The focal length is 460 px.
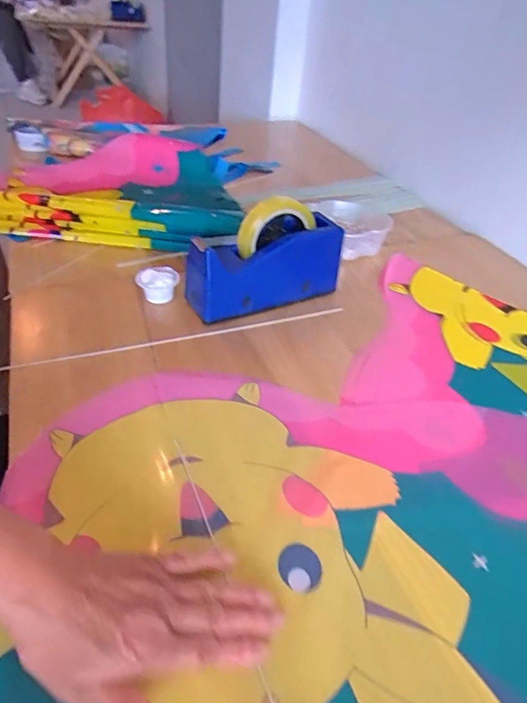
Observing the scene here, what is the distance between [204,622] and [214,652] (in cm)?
1.8

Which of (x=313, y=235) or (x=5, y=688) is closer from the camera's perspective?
(x=5, y=688)

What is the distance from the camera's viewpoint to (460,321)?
63.0cm

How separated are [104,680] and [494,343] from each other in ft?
1.81

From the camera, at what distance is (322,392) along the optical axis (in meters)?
0.51

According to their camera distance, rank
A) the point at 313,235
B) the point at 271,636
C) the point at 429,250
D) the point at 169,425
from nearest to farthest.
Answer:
the point at 271,636 → the point at 169,425 → the point at 313,235 → the point at 429,250

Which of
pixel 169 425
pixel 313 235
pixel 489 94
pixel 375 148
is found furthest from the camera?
pixel 375 148

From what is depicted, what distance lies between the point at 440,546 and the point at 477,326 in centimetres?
34.3

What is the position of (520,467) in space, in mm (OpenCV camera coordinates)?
(251, 113, 446)

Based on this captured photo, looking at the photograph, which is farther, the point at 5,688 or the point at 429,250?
the point at 429,250

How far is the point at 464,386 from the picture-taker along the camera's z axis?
52.4cm

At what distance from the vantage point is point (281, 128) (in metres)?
1.41

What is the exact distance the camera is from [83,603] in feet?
0.91

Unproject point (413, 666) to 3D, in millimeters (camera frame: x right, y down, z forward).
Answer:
(101, 212, 304)

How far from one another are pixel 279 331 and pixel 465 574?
0.34 m

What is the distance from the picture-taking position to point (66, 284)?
0.67m

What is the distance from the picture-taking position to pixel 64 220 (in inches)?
29.80

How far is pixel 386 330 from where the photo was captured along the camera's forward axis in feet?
1.96

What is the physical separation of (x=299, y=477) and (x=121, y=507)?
15.4cm

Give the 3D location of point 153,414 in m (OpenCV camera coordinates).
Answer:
(-0.109, 0.063, 0.458)

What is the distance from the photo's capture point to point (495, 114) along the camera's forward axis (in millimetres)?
1002

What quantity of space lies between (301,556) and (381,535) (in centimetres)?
7.1

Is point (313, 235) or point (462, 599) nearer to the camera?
point (462, 599)
